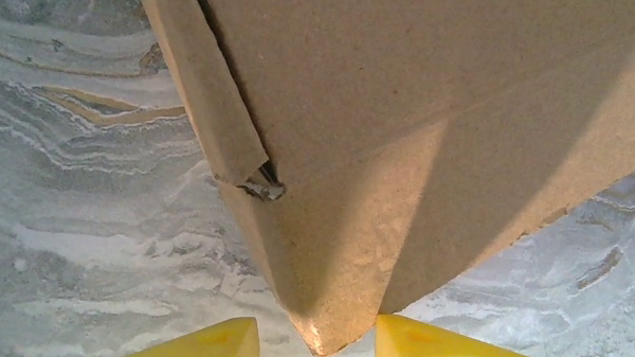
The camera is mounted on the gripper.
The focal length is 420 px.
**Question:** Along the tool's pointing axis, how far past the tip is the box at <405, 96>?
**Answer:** The box at <405, 96> is 0.7 centimeters ahead.

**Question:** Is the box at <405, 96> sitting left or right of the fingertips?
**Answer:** It's right for the box at <405, 96>.

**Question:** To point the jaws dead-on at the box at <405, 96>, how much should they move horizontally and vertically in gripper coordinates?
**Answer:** It's 1.6 centimeters right and 5.3 centimeters up.

